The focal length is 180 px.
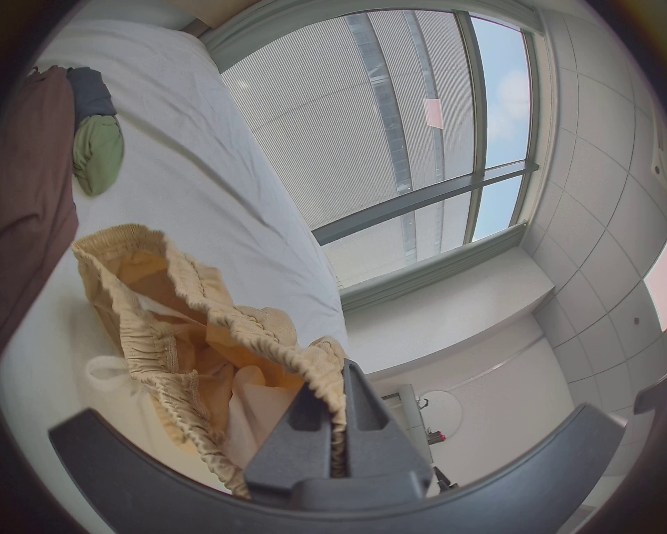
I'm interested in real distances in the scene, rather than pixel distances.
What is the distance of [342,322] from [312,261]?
1.677ft

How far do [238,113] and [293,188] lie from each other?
63.4 cm

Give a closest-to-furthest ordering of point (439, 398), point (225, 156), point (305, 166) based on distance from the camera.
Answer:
point (225, 156), point (305, 166), point (439, 398)

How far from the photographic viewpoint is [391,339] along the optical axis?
1.879m

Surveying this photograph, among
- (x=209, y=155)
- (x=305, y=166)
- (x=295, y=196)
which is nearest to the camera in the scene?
(x=209, y=155)

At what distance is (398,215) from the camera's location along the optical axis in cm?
140.6

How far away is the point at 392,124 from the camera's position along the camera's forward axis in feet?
3.279

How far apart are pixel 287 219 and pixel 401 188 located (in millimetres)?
1020

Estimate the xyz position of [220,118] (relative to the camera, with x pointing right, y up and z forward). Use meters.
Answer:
(-0.440, 0.579, 0.501)

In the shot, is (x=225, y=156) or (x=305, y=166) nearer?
(x=225, y=156)

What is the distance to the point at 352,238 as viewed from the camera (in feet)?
5.078

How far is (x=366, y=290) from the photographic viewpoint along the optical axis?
188.9 cm

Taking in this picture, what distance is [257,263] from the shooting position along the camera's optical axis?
517mm

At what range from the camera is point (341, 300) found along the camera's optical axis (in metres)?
1.946

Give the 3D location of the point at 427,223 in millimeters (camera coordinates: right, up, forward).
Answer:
(901, 418, 1569)

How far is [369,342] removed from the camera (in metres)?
1.939

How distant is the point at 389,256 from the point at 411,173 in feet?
2.704

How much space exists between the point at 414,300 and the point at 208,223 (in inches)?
83.73

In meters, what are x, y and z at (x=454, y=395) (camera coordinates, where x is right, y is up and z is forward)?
(1.568, -1.660, 1.725)

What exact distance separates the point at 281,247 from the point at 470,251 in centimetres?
204.7

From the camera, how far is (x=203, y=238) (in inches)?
13.22

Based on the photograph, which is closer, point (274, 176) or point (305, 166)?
point (274, 176)

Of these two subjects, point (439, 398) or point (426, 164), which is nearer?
point (426, 164)
